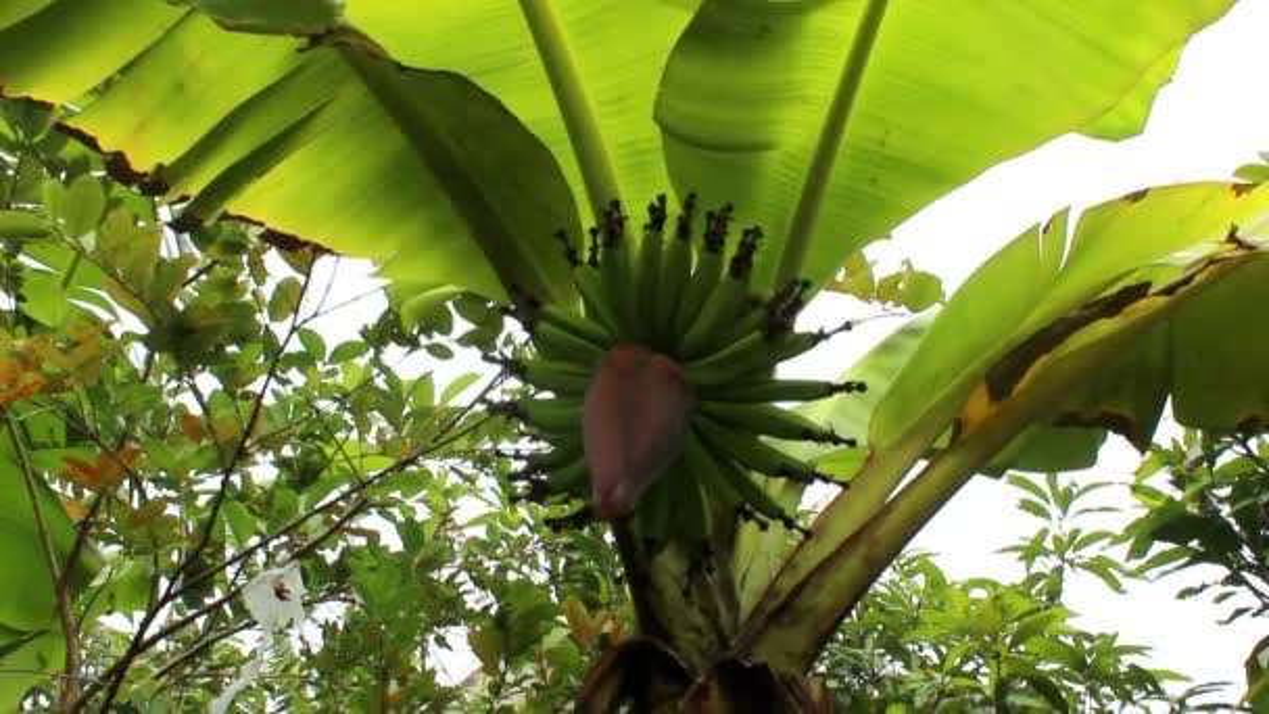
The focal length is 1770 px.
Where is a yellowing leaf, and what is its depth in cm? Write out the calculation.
Pixel: (101, 468)
Edges: (59, 477), (140, 456)
Size in pixels = sqrt((140 - 59)^2 + (477 - 456)^2) = 84 px
Real size ≈ 9.0 cm
Distance = focal length * real size / size in pixels = 1770 * 9.0 / 84 = 189.6 cm
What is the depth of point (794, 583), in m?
1.609
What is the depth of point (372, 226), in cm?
190.1
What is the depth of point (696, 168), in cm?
169.9
